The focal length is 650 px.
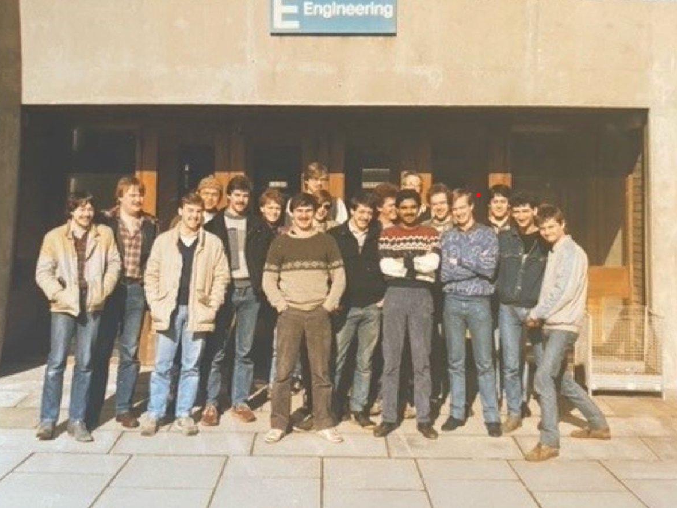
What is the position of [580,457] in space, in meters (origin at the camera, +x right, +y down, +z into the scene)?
(1.84, 1.54, 4.91)

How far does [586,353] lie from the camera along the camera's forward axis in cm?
650

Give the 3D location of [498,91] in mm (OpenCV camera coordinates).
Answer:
(1697, -1722, 6858)

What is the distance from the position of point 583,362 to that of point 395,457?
2.80m

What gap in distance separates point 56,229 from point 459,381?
3.49 metres

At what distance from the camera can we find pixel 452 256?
5.27m

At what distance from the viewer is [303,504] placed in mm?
3976

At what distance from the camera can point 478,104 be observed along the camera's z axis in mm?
6877

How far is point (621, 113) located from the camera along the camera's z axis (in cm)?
711

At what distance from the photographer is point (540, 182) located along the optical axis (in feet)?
25.8

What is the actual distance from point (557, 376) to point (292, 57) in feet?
13.7

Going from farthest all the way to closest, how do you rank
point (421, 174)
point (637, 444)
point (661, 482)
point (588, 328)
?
point (421, 174)
point (588, 328)
point (637, 444)
point (661, 482)

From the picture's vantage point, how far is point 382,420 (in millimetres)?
5317

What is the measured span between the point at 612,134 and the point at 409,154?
244cm

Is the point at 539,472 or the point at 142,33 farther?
the point at 142,33

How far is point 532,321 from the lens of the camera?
5123 mm

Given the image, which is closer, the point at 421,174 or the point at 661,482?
the point at 661,482

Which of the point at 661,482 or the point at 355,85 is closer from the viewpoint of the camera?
the point at 661,482

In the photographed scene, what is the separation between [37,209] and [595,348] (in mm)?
6561

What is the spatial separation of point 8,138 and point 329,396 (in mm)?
4529

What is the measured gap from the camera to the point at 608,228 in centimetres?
773

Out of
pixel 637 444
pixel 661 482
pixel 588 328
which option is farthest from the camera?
pixel 588 328

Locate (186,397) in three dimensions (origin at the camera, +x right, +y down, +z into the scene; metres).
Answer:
(-1.24, 1.17, 5.28)
